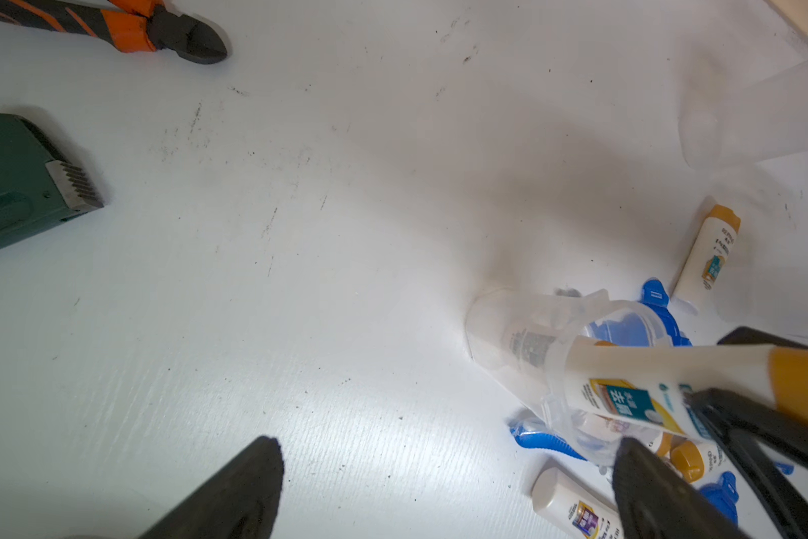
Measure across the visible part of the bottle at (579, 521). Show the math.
True size ≈ 3.9 cm
Edge pixels: (570, 534), (597, 499)
Apparent size = √((597 - 570)² + (534 - 499)²) = 44 px
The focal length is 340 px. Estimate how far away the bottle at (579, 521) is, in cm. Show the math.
Depth = focal length × true size / apparent size = 340 × 3.9 / 44 = 30.1 cm
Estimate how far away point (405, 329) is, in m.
0.28
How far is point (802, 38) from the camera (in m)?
0.45
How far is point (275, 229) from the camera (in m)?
0.25
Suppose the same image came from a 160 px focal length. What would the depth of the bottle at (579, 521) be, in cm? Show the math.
Depth = focal length × true size / apparent size = 160 × 3.9 / 44 = 14.2 cm
